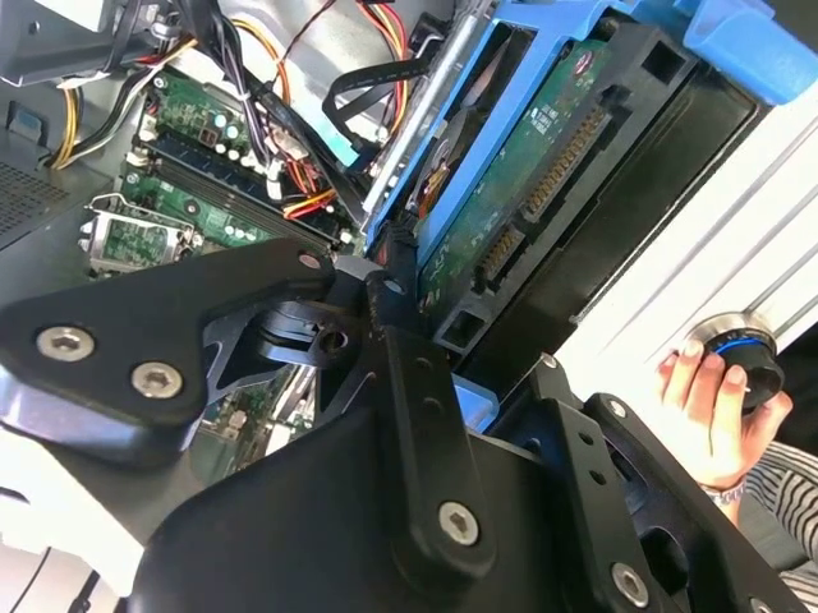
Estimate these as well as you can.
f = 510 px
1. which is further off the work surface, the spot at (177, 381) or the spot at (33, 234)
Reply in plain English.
The spot at (177, 381) is higher.
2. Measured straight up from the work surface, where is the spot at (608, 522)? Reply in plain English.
Its height is 311 millimetres.
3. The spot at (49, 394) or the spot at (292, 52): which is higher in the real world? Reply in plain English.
The spot at (49, 394) is higher.
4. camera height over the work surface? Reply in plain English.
It's 358 millimetres up.
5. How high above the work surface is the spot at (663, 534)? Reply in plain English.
Its height is 299 millimetres.
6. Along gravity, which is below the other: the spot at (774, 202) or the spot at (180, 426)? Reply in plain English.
The spot at (774, 202) is lower.
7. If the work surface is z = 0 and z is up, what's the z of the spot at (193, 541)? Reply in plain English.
It's 326 millimetres up.
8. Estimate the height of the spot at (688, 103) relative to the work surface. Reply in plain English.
It's 261 millimetres up.
